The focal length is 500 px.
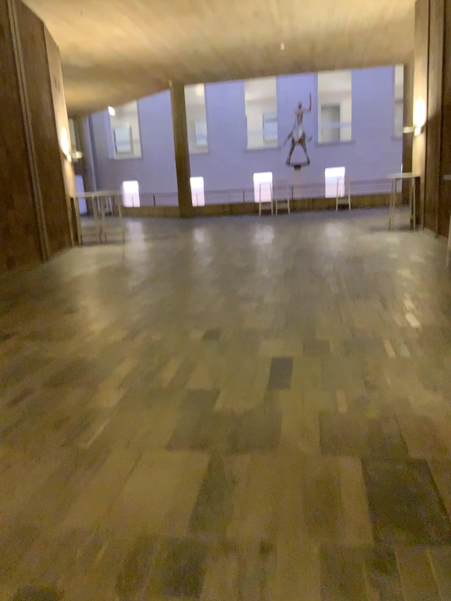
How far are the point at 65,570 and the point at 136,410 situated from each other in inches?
49.0

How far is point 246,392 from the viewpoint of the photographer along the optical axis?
3.16 metres

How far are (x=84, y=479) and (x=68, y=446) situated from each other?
14.1 inches

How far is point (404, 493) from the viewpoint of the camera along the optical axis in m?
2.07

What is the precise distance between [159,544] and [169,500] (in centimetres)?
27

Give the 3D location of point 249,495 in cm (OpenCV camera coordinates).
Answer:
(10, 85, 212)

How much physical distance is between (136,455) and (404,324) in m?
2.73

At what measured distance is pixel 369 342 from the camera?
390cm

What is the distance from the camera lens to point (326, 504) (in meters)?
2.03

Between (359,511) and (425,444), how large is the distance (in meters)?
0.67

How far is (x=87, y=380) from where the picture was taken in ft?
11.5

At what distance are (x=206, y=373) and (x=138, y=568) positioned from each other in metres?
1.79

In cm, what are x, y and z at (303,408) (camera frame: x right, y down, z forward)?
(45, 66, 288)

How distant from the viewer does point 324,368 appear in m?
3.45

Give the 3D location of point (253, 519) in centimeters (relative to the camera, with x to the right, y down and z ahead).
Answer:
(12, 89, 197)

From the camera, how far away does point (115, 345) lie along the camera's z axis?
421 cm

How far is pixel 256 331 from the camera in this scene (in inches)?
172

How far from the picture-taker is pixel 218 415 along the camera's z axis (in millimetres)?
2865
